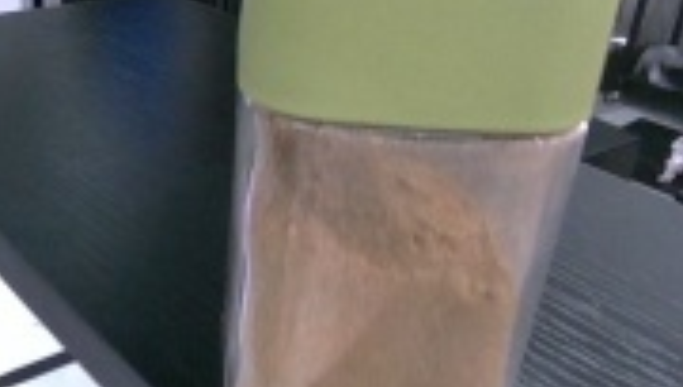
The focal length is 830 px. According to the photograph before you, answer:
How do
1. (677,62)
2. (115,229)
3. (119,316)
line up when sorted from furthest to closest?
(677,62) → (115,229) → (119,316)

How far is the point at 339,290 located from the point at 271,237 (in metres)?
0.01

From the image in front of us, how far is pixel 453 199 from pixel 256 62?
0.131ft

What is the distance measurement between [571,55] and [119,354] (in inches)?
4.59

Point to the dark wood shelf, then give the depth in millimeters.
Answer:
(73, 130), 291 millimeters

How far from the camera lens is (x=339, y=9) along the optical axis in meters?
0.12

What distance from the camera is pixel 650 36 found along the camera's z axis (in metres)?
3.33

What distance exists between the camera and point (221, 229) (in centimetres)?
24.2

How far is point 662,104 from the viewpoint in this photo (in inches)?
118.61

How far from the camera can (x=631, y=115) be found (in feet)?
9.03

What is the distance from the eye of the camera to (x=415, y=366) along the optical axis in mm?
156

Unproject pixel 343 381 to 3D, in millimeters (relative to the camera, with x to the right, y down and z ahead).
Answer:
(0, 35, 156)

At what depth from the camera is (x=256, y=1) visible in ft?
0.43

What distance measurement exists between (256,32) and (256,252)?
0.131 ft

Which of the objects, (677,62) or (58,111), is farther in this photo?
(677,62)

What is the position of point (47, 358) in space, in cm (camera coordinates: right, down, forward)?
(-18.5, 10.3, 49.8)

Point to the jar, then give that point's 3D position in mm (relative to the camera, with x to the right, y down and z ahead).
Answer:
(423, 108), at (12, -13, 132)

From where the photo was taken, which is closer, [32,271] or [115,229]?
[32,271]

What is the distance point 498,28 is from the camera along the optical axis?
12.9cm
